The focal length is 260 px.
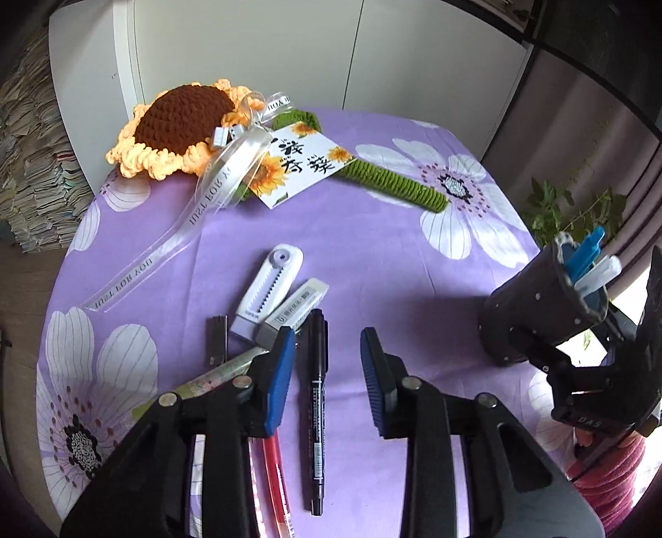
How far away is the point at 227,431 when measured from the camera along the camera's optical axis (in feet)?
0.181

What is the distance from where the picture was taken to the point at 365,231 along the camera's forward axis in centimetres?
22.7

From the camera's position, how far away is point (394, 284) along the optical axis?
7.84 inches

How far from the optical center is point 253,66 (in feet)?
1.369

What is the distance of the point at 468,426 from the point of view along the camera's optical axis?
63mm

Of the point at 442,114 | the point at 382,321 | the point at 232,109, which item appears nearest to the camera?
the point at 382,321

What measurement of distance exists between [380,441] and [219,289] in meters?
0.154

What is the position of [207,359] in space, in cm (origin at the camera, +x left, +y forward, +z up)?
(8.2, 14.5, -5.8)

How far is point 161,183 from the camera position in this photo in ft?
0.757

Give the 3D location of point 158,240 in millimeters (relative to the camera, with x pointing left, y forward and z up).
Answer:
(157, 189, 27)

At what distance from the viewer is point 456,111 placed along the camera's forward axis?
58.5cm

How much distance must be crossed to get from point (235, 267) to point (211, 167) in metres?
0.087

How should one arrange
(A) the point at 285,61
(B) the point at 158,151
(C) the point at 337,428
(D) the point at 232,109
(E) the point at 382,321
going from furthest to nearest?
(A) the point at 285,61, (D) the point at 232,109, (B) the point at 158,151, (E) the point at 382,321, (C) the point at 337,428

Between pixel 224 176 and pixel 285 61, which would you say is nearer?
pixel 224 176

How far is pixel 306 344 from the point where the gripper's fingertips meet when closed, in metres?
0.039

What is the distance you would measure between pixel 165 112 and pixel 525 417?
464 millimetres

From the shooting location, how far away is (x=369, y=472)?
120 millimetres

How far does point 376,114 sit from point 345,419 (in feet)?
1.504

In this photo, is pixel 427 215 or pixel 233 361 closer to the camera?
pixel 233 361

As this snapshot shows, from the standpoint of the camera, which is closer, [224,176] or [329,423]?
[329,423]

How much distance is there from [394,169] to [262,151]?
16.6 cm

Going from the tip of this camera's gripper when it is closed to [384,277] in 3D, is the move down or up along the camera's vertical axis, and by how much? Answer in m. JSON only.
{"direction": "up", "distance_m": 0.029}

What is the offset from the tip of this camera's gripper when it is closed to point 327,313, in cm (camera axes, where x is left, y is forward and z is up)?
(0.4, 4.7, 0.4)

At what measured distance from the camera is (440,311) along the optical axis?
0.628 ft

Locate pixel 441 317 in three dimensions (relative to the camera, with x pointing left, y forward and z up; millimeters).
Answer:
(-87, 188, -37)

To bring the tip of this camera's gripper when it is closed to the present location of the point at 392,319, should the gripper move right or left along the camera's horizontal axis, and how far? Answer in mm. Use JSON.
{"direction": "right", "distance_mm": 44}

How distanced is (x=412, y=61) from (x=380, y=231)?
556 millimetres
